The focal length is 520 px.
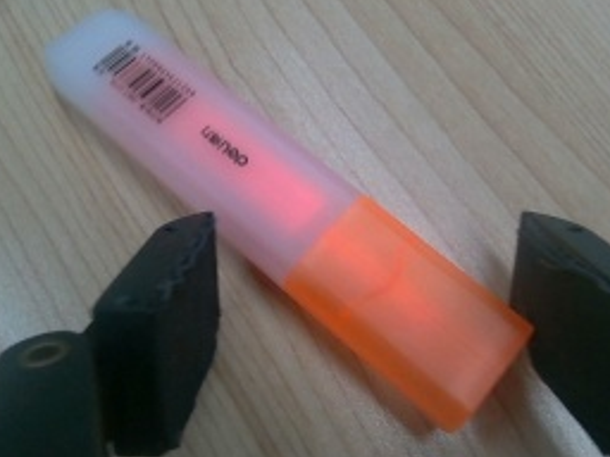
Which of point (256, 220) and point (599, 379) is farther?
point (256, 220)

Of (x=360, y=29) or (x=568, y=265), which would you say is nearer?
(x=568, y=265)

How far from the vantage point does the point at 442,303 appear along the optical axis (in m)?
0.09

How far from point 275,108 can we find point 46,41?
65 mm

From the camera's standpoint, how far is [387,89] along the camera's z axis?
0.13 meters

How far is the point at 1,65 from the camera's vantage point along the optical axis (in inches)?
5.29

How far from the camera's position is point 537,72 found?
12.7 cm

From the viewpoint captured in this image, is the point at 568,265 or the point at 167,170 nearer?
the point at 568,265

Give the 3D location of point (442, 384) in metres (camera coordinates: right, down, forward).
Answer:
(0.023, 0.026, 0.087)

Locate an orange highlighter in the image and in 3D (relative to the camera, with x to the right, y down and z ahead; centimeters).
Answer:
(294, 205), at (-0.2, -0.4, 10.0)

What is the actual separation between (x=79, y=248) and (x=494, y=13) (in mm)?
119

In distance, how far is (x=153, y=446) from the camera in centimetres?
7.0

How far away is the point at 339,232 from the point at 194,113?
41 mm

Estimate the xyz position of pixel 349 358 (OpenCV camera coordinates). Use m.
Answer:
(0.009, 0.026, 0.104)

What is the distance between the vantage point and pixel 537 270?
0.08 m

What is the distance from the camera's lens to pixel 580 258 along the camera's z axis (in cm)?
7.4

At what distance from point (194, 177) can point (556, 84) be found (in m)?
0.09

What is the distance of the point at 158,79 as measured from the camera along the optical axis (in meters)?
0.12
